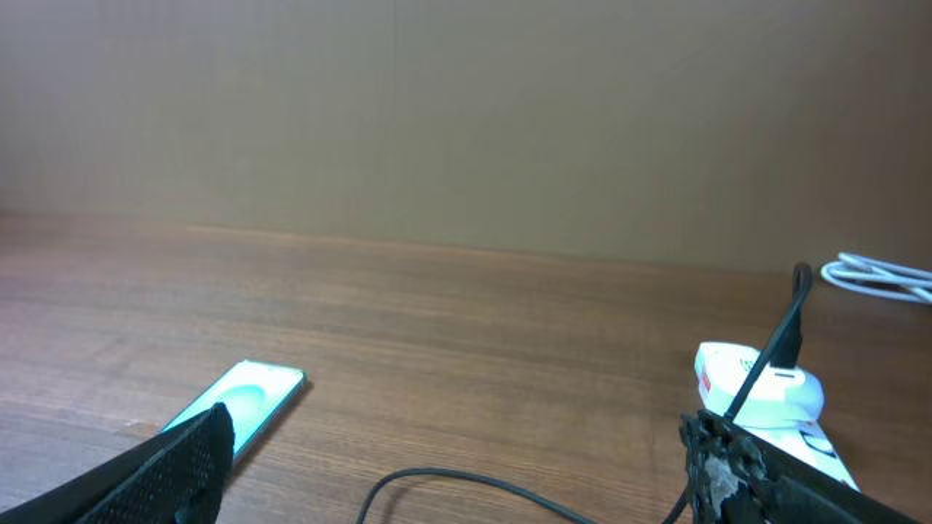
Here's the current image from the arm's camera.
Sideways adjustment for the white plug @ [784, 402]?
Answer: Right 0.207 m.
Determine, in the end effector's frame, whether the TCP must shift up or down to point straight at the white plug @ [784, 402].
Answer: Down.
